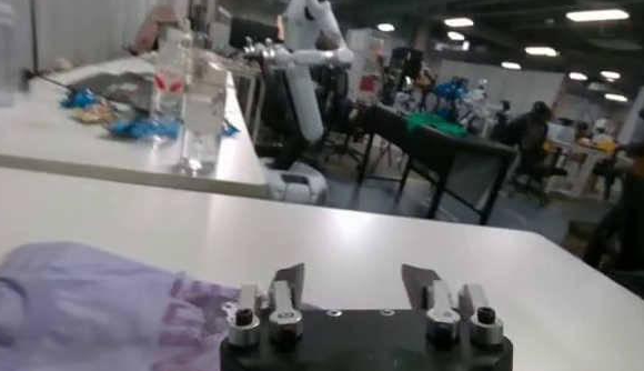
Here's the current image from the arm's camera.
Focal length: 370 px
Operator: is the camera less than 0.2 m away from the shirt seen at x=76, y=316
Robot: No.
Operator: What's the camera's distance to pixel x=120, y=113 in m? Round it.
Robot: 0.8 m.
Operator: How far from the camera would you say pixel x=382, y=127 is in m? Round it.
Robot: 3.0 m.
Operator: Estimate how far from the lens pixel x=58, y=248 is. I need it in m. Round it.
Robot: 0.4 m.
Operator: Find the depth of pixel x=428, y=140. I need it in m. Round it.
Robot: 2.5 m.
